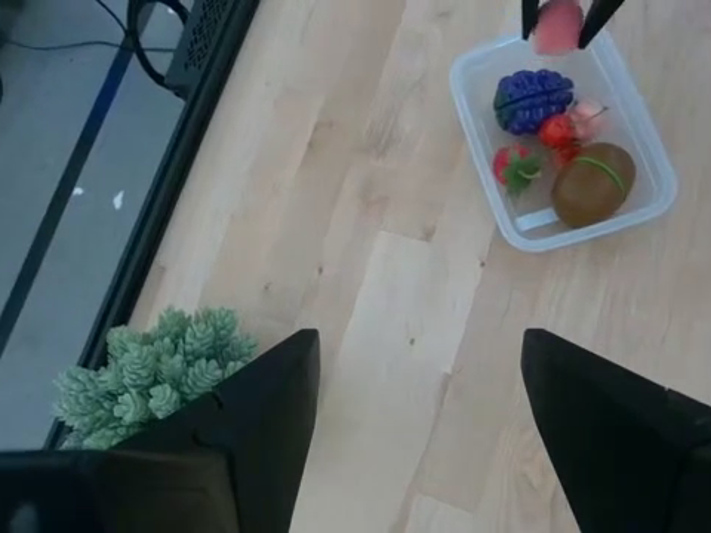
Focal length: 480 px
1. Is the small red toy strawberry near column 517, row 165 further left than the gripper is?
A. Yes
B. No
B.
